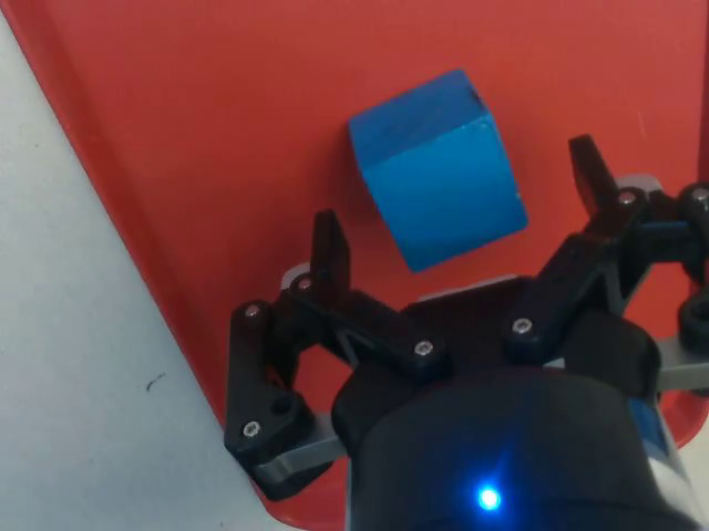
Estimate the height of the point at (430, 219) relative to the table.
2.0 in
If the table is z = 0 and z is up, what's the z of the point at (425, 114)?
1.2 in
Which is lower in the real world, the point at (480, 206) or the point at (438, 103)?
the point at (438, 103)
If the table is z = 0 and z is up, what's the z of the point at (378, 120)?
0.7 in
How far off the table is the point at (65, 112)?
0.6 in
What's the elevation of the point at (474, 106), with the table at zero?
1.7 in
